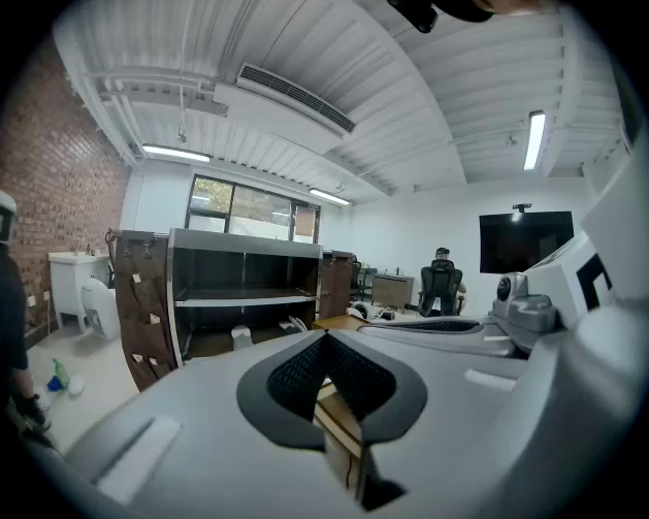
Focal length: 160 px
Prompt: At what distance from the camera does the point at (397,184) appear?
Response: 335 centimeters

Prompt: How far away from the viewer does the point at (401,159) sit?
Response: 239 centimeters

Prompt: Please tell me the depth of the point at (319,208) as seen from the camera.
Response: 463 centimeters

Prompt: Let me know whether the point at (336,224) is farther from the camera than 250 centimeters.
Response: Yep

